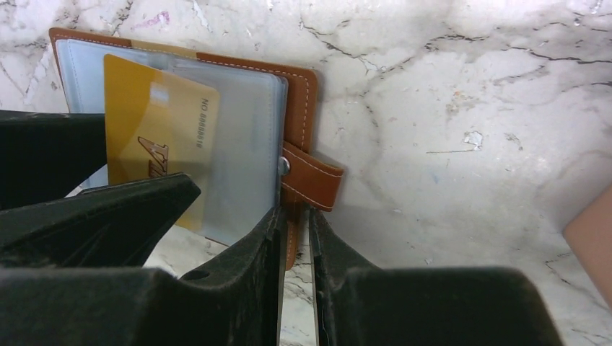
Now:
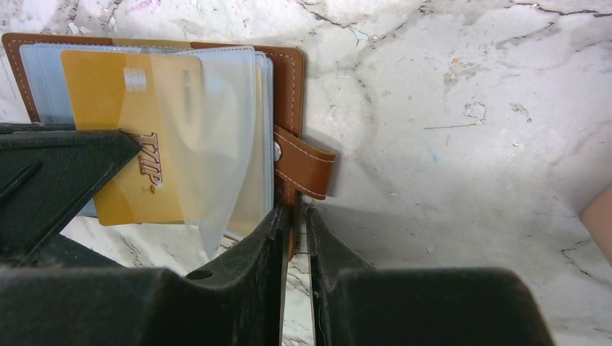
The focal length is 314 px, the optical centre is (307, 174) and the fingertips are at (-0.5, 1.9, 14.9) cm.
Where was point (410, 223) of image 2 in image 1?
[410, 237]
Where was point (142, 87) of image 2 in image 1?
[164, 102]
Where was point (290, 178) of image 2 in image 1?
[297, 191]
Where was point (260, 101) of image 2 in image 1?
[271, 120]
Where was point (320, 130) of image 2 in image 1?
[328, 149]
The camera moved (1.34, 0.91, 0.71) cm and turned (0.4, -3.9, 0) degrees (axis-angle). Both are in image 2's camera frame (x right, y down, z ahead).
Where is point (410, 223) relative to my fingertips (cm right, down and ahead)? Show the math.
Same point in image 1: (410, 237)
Lens distortion: small
Without the rotation = (410, 237) rotated by (-0.4, 3.9, 0) degrees = (434, 241)
Shift in x = 434 - 410 = 24 px
Pixels from centre = 434 - 307 = 127 px
Depth = (focal length · move right - pixels from centre · move ahead) / shift = (314 · 1.34 - 127 · 0.71) / 24 = (420.76 - 90.17) / 24 = 330.59 / 24 = 13.8 cm
Right of the camera = (x - centre x) · depth / focal length = (410 - 307) · 13.8 / 314 = 4.5 cm
Down from the camera = (y - centre y) · depth / focal length = (223 - 174) · 13.8 / 314 = 2.2 cm
From the fingertips = (right, down, depth) - fingertips = (4.5, 2.2, 13.8) - (-0.5, 1.9, 14.9) = (5.0, 0.3, -1.1) cm
If I closed now, would that point be between the fingertips? no
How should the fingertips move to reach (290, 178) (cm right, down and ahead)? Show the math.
Same point in image 1: (297, 191)
Lens distortion: small
Without the rotation = (297, 191) rotated by (-0.4, 3.9, 0) degrees = (318, 193)
Shift in x = 318 - 290 = 28 px
Pixels from centre = 318 - 307 = 11 px
Depth = (focal length · move right - pixels from centre · move ahead) / shift = (314 · 1.34 - 11 · 0.71) / 28 = (420.76 - 7.81) / 28 = 412.95 / 28 = 14.7 cm
Right of the camera = (x - centre x) · depth / focal length = (290 - 307) · 14.7 / 314 = -0.8 cm
Down from the camera = (y - centre y) · depth / focal length = (178 - 174) · 14.7 / 314 = 0.2 cm
From the fingertips = (right, down, depth) - fingertips = (-0.8, 0.2, 14.7) - (-0.5, 1.9, 14.9) = (-0.3, -1.7, -0.2) cm
If I closed now, would that point be between the fingertips? maybe
